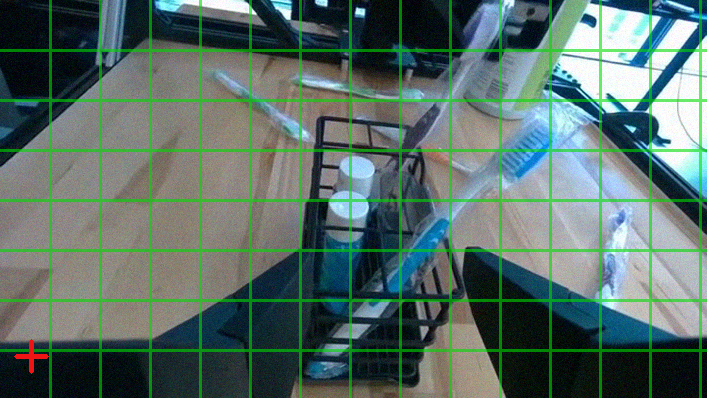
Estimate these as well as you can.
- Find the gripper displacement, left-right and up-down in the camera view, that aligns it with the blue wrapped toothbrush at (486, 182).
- 5.0 cm right, 0.3 cm up.
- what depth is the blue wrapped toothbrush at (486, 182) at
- 17.1 cm.
